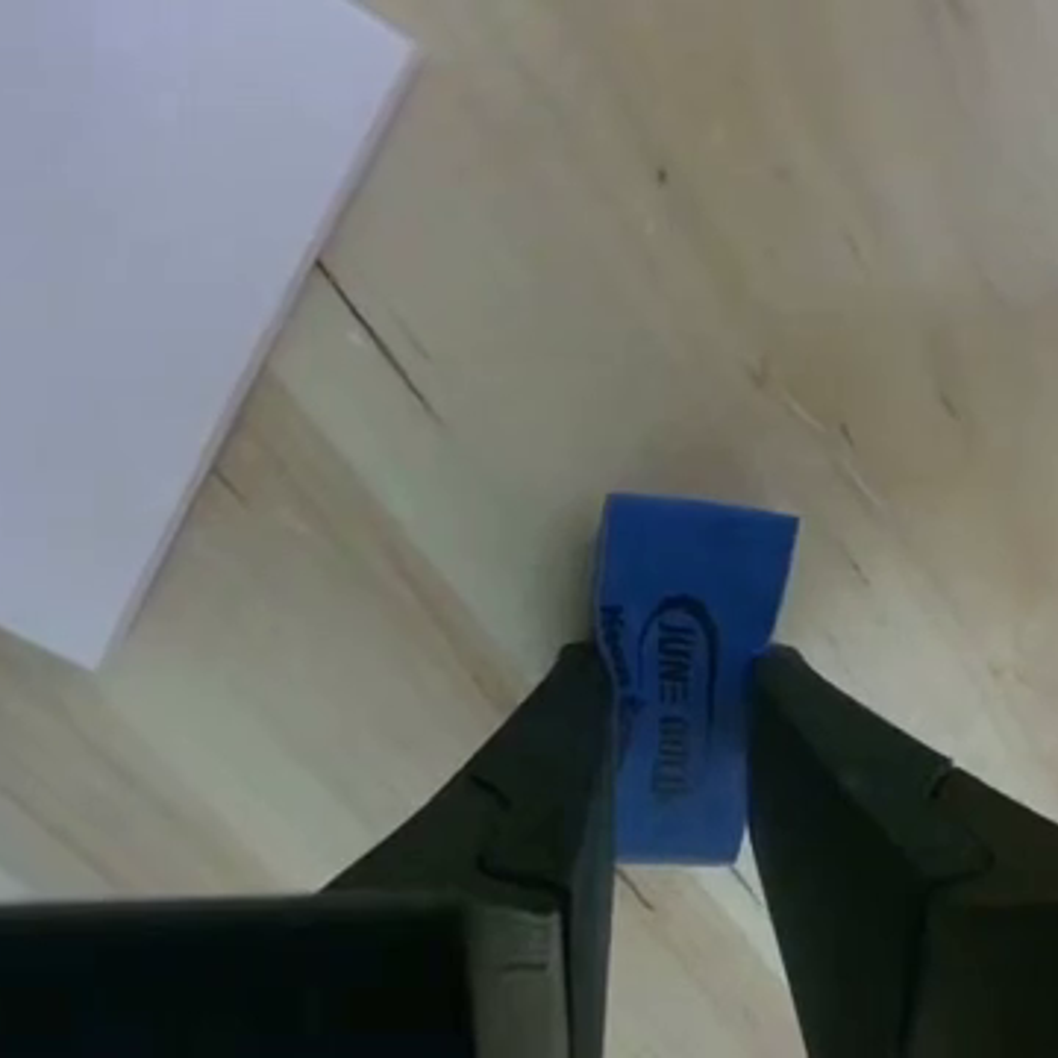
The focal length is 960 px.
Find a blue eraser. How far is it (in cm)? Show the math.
Pixel: (692, 556)
Opposite edges: (646, 863), (702, 503)
Size in pixels = √((702 - 646)² + (863 - 503)²) = 364 px
Actual size ≈ 4.0 cm
Depth = focal length × actual size / size in pixels = 960 × 4.0 / 364 = 10.5 cm
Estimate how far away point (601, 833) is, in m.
0.072
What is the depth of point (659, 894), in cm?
12.1
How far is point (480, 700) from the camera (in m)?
0.111
